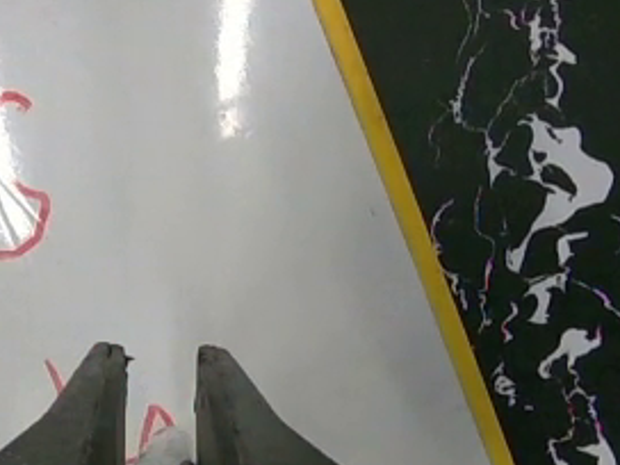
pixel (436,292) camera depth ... 24 centimetres.
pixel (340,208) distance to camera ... 23 centimetres.
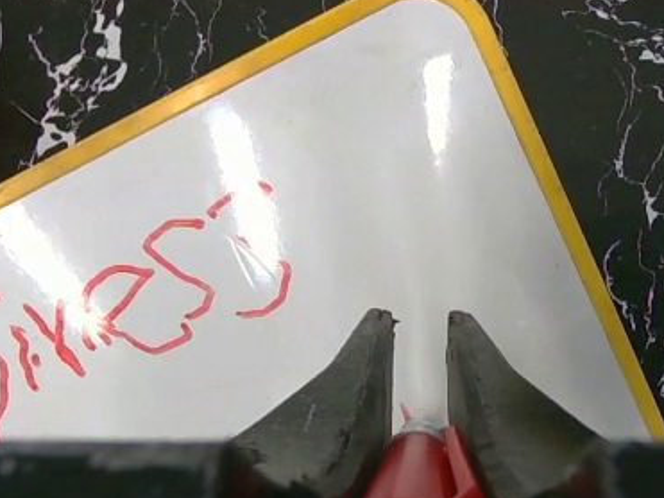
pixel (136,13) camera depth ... 45 centimetres.
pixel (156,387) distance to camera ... 21 centimetres.
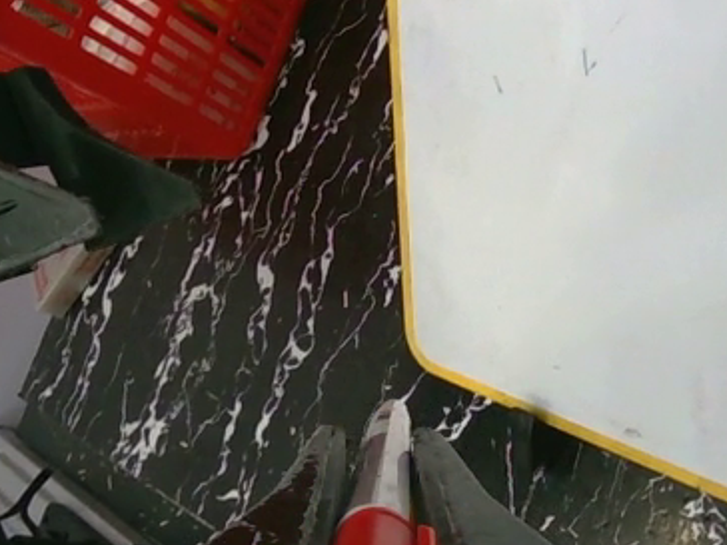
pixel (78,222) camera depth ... 32 centimetres.
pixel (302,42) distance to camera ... 66 centimetres.
